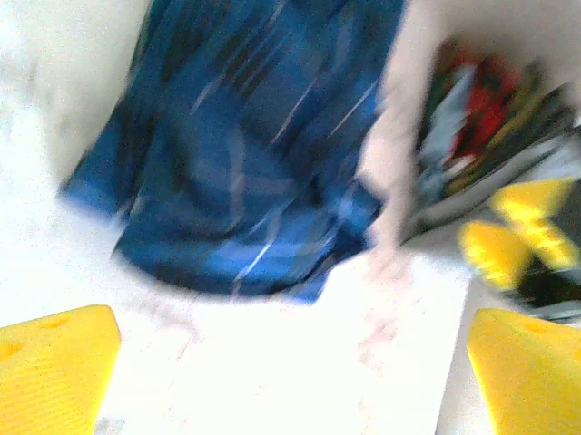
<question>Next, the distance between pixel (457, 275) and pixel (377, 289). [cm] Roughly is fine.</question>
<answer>29 cm.</answer>
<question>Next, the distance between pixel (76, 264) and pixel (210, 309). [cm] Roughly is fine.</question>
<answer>12 cm.</answer>
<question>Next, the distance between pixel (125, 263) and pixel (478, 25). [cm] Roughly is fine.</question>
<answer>56 cm.</answer>
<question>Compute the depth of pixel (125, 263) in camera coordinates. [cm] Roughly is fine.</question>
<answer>26 cm.</answer>
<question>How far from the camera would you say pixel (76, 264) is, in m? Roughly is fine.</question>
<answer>0.24 m.</answer>
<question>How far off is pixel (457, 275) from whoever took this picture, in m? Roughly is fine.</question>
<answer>0.70 m.</answer>
